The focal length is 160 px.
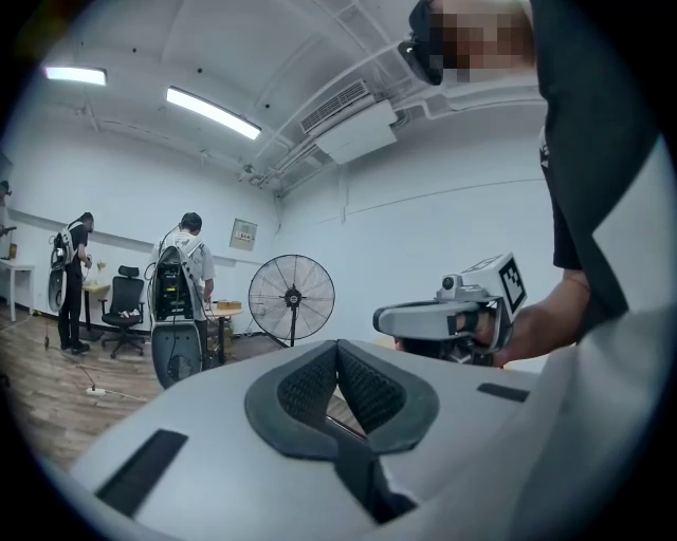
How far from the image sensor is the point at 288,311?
4.683 ft

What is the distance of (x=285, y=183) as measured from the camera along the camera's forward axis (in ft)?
10.25

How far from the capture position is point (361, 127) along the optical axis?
1430 millimetres

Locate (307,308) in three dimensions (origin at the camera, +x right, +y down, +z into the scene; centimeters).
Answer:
(-27.7, 39.0, 147.6)

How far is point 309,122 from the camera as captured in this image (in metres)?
1.48

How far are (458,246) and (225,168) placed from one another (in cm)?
391.2

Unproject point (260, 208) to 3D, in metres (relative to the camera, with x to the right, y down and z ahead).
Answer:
(-1.611, -1.245, 3.116)

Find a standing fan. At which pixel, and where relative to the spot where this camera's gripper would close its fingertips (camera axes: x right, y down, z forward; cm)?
[292, 298], offset (-39.6, 22.6, 125.9)

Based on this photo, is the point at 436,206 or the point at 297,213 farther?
the point at 297,213

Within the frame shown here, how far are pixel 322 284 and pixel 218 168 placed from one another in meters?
3.09

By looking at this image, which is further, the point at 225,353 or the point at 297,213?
the point at 297,213

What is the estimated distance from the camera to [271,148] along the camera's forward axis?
222.9 centimetres

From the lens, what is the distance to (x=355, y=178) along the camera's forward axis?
2145 mm

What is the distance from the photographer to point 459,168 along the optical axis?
123.7 centimetres

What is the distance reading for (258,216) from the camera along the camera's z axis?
3088mm

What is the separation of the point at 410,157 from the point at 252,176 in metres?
2.86

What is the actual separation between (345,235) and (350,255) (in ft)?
0.99

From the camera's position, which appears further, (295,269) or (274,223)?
(274,223)
